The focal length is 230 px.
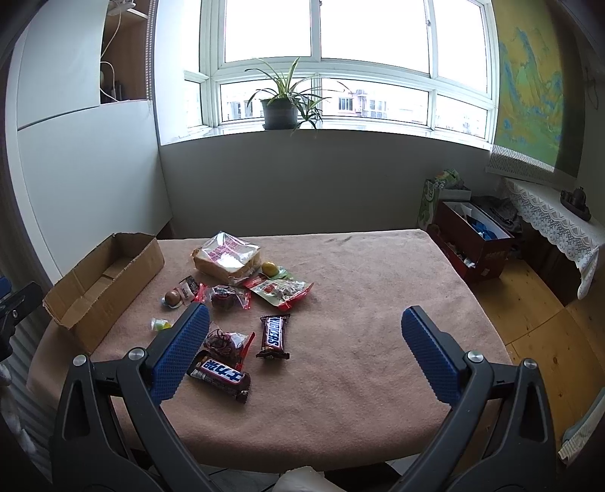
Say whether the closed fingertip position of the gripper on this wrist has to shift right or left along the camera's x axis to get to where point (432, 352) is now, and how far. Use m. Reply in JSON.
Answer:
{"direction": "right", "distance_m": 0.049}

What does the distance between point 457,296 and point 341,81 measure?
1519mm

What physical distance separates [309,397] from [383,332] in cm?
13.2

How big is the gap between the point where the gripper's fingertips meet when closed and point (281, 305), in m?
0.197

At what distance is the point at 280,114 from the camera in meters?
0.753

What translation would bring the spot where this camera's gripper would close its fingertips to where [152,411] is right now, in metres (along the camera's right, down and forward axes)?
(-0.042, 0.010, -0.090)

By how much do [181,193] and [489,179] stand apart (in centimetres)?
146.7

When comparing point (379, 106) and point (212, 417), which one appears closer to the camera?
point (212, 417)

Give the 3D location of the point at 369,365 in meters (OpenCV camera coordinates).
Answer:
(0.079, 0.151, 0.241)

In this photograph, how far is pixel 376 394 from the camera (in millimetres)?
207

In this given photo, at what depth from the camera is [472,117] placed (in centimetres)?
141.2

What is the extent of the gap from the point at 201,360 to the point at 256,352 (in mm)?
72

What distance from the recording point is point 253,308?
33.2 centimetres

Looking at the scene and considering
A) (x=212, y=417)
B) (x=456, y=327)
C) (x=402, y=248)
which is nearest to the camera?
(x=212, y=417)

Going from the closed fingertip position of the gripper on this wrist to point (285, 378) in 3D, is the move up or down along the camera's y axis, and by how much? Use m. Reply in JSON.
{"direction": "down", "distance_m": 0.123}

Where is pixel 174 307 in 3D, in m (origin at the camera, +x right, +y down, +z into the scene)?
(-0.206, 0.110, 0.320)

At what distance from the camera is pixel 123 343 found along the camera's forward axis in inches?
9.56

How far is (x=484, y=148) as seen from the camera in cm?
82.0

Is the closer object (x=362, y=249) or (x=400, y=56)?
(x=362, y=249)

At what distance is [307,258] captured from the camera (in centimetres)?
43.4

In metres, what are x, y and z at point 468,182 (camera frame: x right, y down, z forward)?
(0.800, -0.271, 0.901)

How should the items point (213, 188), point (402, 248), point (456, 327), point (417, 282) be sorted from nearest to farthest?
point (456, 327) < point (417, 282) < point (402, 248) < point (213, 188)

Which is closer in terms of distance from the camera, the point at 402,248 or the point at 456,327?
the point at 456,327

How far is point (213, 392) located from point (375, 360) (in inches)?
7.69

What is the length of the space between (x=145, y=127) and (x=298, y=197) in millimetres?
676

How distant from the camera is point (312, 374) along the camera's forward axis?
0.777ft

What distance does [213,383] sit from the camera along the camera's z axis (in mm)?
209
